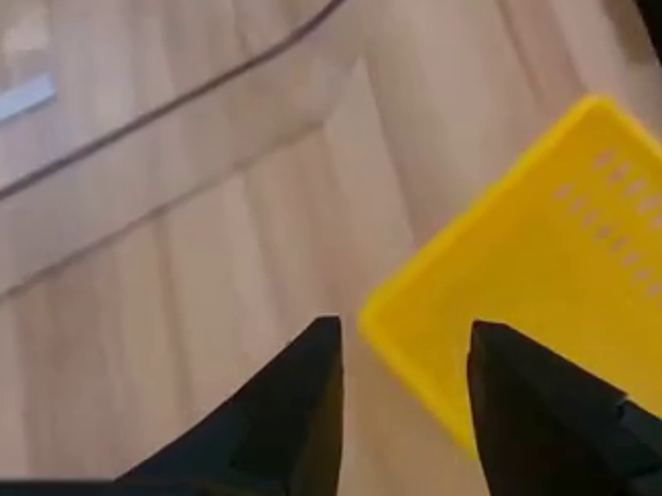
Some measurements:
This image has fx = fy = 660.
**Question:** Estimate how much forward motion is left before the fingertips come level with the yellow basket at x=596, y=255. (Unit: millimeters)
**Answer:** 138 mm

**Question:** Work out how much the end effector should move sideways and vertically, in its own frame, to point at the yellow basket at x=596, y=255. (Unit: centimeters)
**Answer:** right by 8.4 cm / down by 4.3 cm

